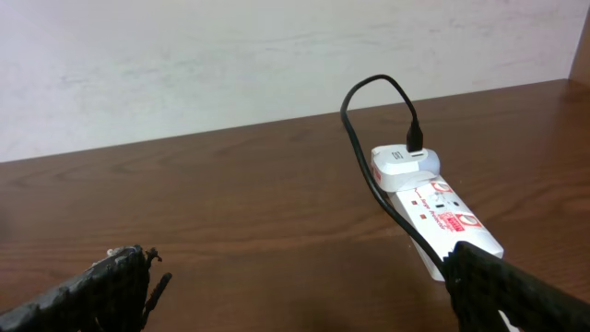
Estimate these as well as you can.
- Say which is more distant from the camera: the pale wall at x=276, y=64 or the spot at x=317, y=195.
- the pale wall at x=276, y=64
- I want to know how far the white adapter at x=402, y=165 is from the camera.
- 32.7 centimetres
- What is the depth value of the socket at x=433, y=207?
- 30.3 centimetres
- Distance of the spot at x=44, y=52 from the lens?
- 52.2 centimetres
- Tell me: the spot at x=536, y=17 or the spot at x=560, y=158, which is nearer the camera?
- the spot at x=560, y=158
- How far does the spot at x=308, y=88 lie from the point of view of this shot?
- 57.9 centimetres
- Which one is closer to the lens, the spot at x=387, y=153 or the spot at x=49, y=53, in this image?
- the spot at x=387, y=153
